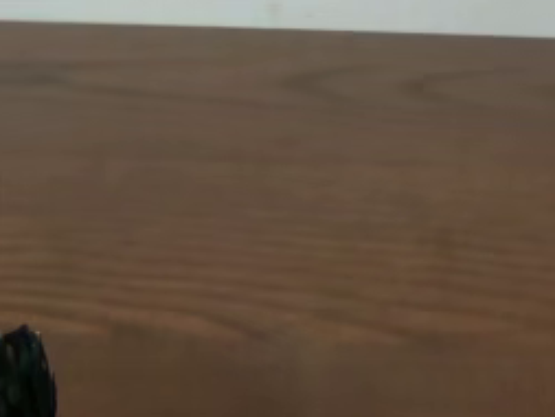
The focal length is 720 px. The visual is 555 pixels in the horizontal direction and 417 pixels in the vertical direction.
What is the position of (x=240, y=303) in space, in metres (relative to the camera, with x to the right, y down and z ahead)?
(-0.016, 0.044, 0.346)

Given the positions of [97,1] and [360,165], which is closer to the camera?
[360,165]

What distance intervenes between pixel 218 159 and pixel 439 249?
15.1 cm

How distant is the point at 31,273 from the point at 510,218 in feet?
0.82

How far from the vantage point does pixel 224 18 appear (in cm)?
60.5

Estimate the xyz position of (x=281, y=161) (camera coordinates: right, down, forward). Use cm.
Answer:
(0.4, -3.0, 44.3)

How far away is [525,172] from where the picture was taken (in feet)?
1.39

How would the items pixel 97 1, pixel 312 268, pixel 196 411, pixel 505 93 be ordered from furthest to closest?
pixel 97 1 → pixel 505 93 → pixel 312 268 → pixel 196 411

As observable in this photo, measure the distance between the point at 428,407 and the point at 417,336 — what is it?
0.04 metres

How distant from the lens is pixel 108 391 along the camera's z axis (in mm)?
309

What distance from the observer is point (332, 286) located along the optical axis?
13.89 inches

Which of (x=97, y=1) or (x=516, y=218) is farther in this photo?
(x=97, y=1)

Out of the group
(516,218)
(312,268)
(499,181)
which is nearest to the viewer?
(312,268)

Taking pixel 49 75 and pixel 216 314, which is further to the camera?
pixel 49 75

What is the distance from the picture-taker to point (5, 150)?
0.46 m

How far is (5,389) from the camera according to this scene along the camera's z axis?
0.308 feet

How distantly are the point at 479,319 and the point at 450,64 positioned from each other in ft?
0.89

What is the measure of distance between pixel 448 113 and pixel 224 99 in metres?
0.16

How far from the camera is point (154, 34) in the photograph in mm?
605

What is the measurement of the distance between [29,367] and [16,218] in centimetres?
32.2

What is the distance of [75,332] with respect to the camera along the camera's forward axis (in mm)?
336

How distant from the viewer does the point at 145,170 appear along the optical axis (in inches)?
17.29

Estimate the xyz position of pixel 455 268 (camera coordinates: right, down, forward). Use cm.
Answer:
(9.0, 3.0, 35.7)
